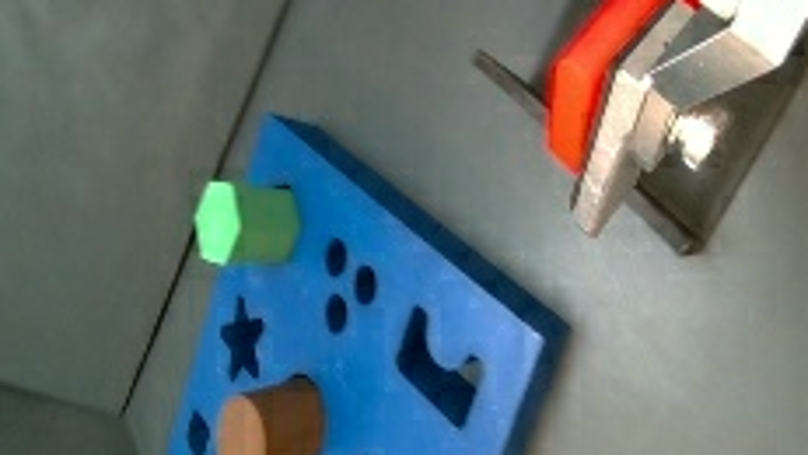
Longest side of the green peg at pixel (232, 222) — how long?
6.2 centimetres
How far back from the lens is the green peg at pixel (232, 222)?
32.4 centimetres
